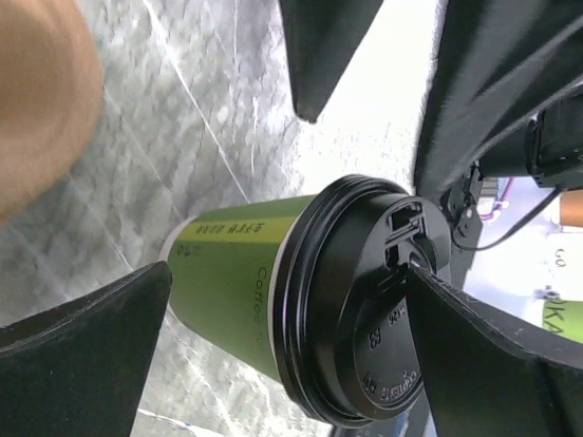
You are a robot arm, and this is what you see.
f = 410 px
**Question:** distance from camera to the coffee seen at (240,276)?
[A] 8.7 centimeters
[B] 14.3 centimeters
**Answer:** B

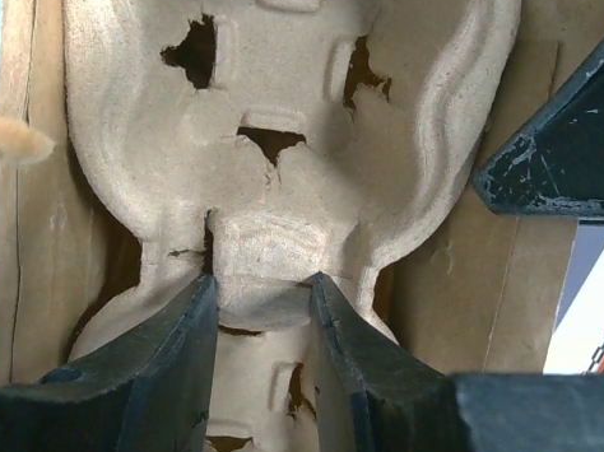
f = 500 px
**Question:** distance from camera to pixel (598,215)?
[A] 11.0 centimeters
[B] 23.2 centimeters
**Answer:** A

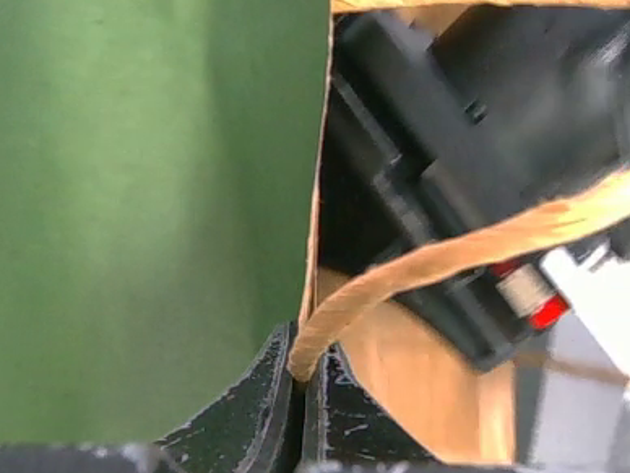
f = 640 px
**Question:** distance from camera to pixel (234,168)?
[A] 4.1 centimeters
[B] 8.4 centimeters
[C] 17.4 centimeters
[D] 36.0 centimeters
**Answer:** C

